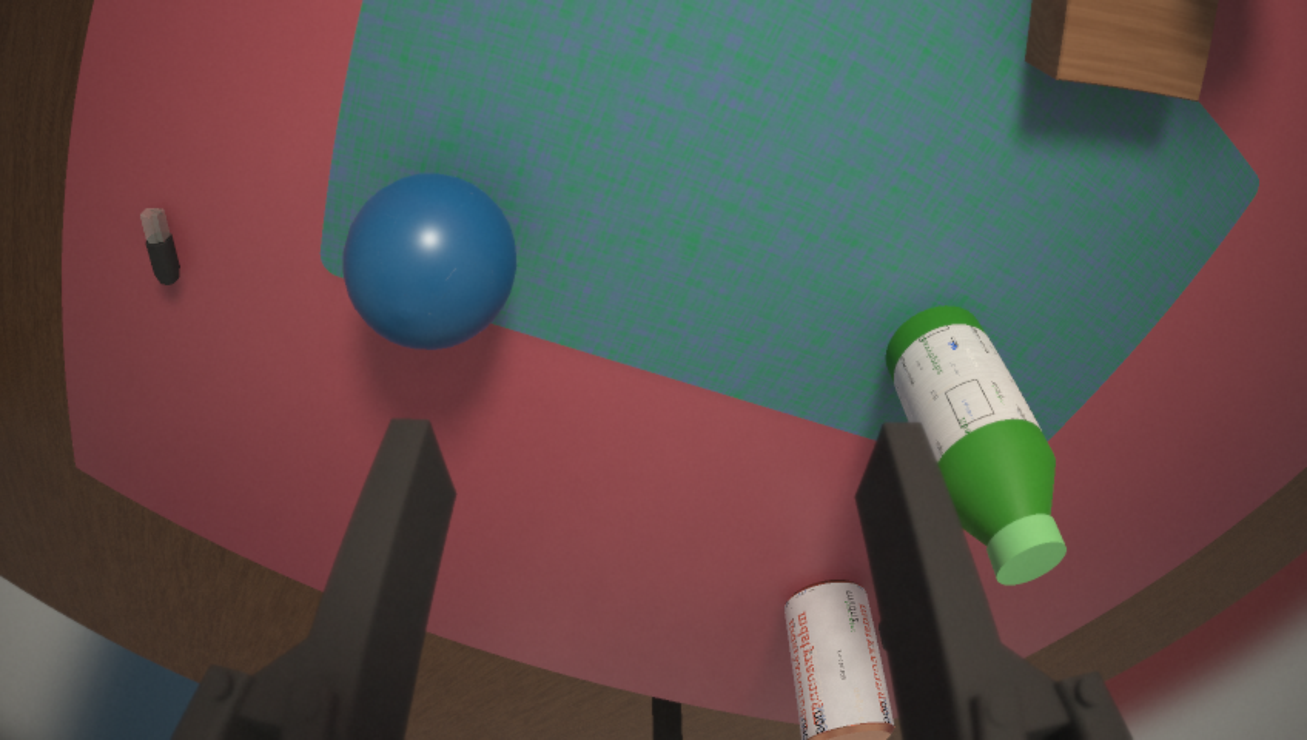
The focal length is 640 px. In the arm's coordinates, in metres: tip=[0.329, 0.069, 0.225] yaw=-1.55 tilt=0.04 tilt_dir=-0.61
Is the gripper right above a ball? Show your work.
Ball: pixel (429, 261)
Where the gripper would land: (648, 138)
Error right in the image ≈ -0.072 m
Error up in the image ≈ -0.016 m
Image right, in the arm's axes = (cos(yaw), sin(yaw)) = (cos(-1.55), sin(-1.55)) = (0.021, -1.000)
Image up, in the arm's axes = (-sin(yaw), cos(yaw)) = (1.000, 0.021)
Move = error right × image right + error up × image up = -0.072 × (0.021, -1.000) + (-0.016) × (1.000, 0.021) = (-0.018, 0.072) m
New position = tip + move = (0.329, 0.069) + (-0.018, 0.072) = (0.311, 0.141) m
Distance to move = √((-0.018)² + 0.072²) = 0.074 m
Lined up (within 0.02 m)? 0.074 ≥ 0.02, so no
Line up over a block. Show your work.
Block: pixel (1124, 43)
Where the gripper would land: (648, 138)
Error right in the image ≈ 0.177 m
Error up in the image ≈ 0.065 m
Image right, in the arm's axes = (cos(yaw), sin(yaw)) = (cos(-1.55), sin(-1.55)) = (0.021, -1.000)
Image up, in the arm's axes = (-sin(yaw), cos(yaw)) = (1.000, 0.021)
Move = error right × image right + error up × image up = 0.177 × (0.021, -1.000) + 0.065 × (1.000, 0.021) = (0.069, -0.176) m
New position = tip + move = (0.329, 0.069) + (0.069, -0.176) = (0.398, -0.107) m
Distance to move = √(0.069² + (-0.176)²) = 0.189 m
Already lined up (within 0.02 m)? 0.189 ≥ 0.02, so no
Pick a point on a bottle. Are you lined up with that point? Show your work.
Bottle: pixel (979, 438)
Where the gripper would land: (648, 138)
Error right in the image ≈ 0.128 m
Error up in the image ≈ -0.083 m
Image right, in the arm's axes = (cos(yaw), sin(yaw)) = (cos(-1.55), sin(-1.55)) = (0.021, -1.000)
Image up, in the arm's axes = (-sin(yaw), cos(yaw)) = (1.000, 0.021)
Move = error right × image right + error up × image up = 0.128 × (0.021, -1.000) + (-0.083) × (1.000, 0.021) = (-0.080, -0.130) m
New position = tip + move = (0.329, 0.069) + (-0.080, -0.130) = (0.249, -0.061) m
Distance to move = √((-0.080)² + (-0.130)²) = 0.153 m
Lined up (within 0.02 m)? 0.153 ≥ 0.02, so no
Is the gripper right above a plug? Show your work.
Plug: pixel (161, 245)
Where the gripper would land: (648, 138)
Error right in the image ≈ -0.235 m
Error up in the image ≈ -0.026 m
Image right, in the arm's axes = (cos(yaw), sin(yaw)) = (cos(-1.55), sin(-1.55)) = (0.021, -1.000)
Image up, in the arm's axes = (-sin(yaw), cos(yaw)) = (1.000, 0.021)
Move = error right × image right + error up × image up = -0.235 × (0.021, -1.000) + (-0.026) × (1.000, 0.021) = (-0.031, 0.234) m
New position = tip + move = (0.329, 0.069) + (-0.031, 0.234) = (0.298, 0.303) m
Distance to move = √((-0.031)² + 0.234²) = 0.236 m
Lined up (within 0.02 m)? 0.236 ≥ 0.02, so no
